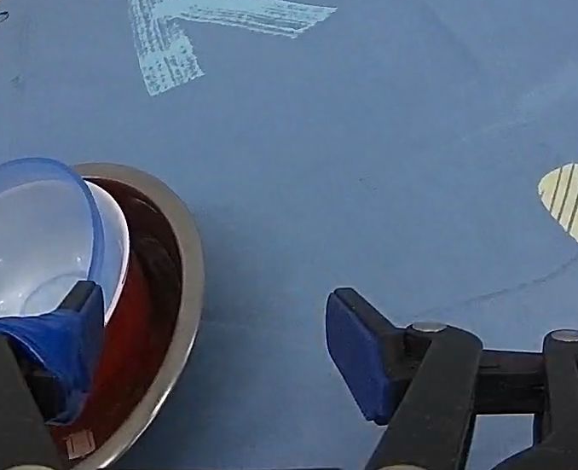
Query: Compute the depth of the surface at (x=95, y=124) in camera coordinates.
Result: Approximately 34.8 cm
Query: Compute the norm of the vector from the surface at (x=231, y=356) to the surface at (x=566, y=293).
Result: Approximately 12.0 cm
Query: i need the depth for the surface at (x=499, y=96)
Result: Approximately 26.3 cm
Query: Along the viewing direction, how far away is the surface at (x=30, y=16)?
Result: Approximately 48.7 cm
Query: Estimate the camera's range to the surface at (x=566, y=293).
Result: Approximately 20.1 cm
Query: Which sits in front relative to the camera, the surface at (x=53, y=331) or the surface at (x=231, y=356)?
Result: The surface at (x=53, y=331)
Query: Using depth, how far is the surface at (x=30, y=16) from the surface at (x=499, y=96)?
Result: Approximately 40.5 cm
